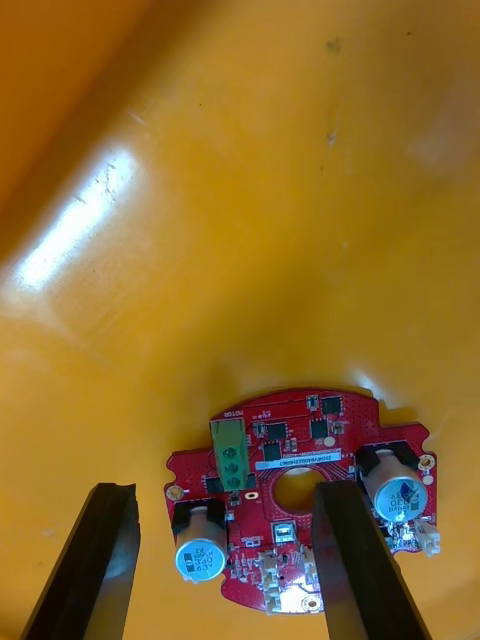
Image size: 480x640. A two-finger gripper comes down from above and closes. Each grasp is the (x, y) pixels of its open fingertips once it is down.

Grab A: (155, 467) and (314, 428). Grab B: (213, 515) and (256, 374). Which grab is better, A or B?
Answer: A

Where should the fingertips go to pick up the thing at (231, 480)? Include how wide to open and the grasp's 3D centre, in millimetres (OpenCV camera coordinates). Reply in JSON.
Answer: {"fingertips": [[184, 461], [284, 429]], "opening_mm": 33, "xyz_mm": [1, 42, 123]}

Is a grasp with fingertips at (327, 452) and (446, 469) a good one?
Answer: Yes

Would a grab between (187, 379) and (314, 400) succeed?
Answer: No

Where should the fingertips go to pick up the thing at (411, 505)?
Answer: [[333, 501], [445, 443]]

